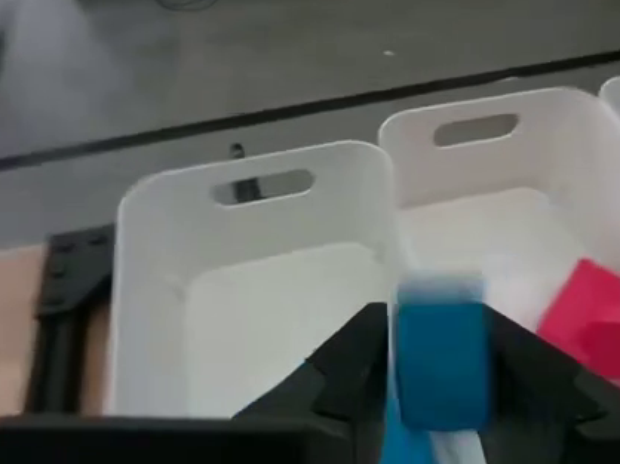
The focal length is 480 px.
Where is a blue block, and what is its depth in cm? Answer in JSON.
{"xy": [444, 362], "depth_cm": 8.4}
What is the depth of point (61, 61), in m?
1.987
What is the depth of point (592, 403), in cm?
6.1
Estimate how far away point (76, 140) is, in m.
1.684
